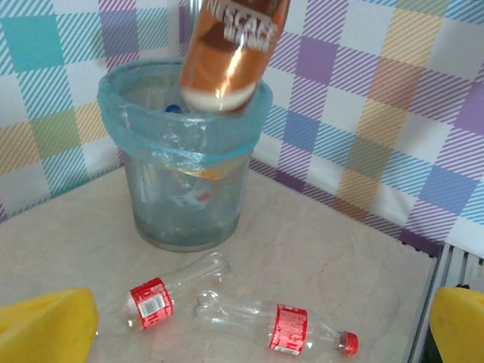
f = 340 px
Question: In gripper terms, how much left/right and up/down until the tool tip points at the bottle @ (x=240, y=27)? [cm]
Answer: left: 1.4 cm, then up: 6.5 cm

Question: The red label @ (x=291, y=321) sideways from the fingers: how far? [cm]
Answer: right: 4.3 cm

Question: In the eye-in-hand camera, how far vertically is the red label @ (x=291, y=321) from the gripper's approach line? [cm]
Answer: down: 31.3 cm

